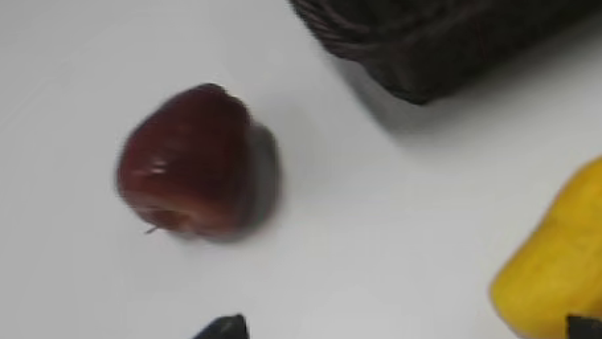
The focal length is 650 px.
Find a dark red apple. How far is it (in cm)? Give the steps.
Position in the image: (193, 162)
Endpoints: (121, 152), (256, 166)
Span in the image = sqrt((256 - 121)**2 + (166 - 152)**2) = 136 px
Real span ~ 6.9 cm
Depth = focal length * real span / span in the image = 650 * 6.9 / 136 = 33.0 cm
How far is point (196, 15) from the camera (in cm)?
41.0
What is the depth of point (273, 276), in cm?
33.3
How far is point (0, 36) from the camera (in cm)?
43.4
